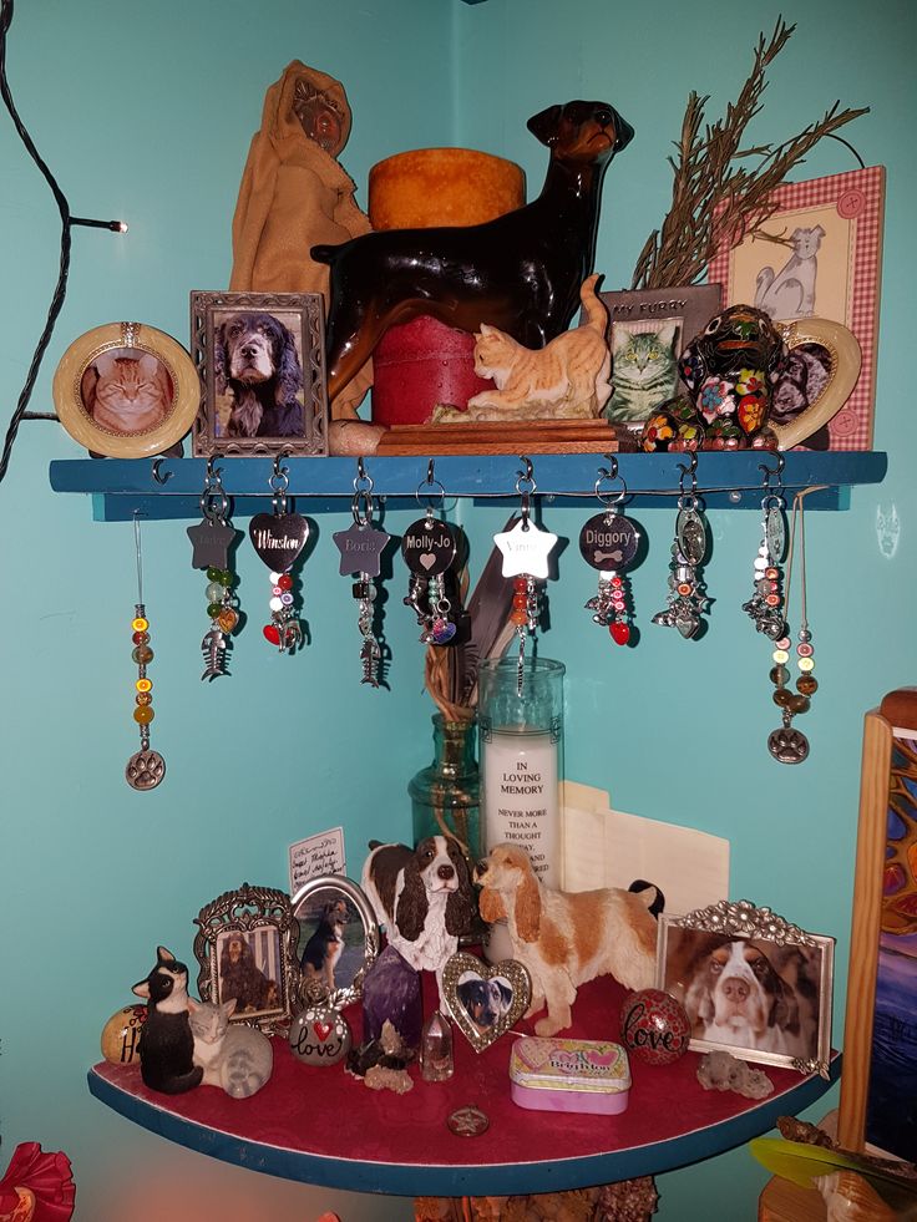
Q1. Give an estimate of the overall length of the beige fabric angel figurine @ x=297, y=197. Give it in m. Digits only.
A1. 0.227

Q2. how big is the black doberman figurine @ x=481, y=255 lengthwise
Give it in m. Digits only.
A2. 0.223

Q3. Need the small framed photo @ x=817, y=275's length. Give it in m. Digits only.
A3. 0.159

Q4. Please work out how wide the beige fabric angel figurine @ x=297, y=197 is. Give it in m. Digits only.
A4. 0.073

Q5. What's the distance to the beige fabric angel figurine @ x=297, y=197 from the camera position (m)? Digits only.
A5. 0.846

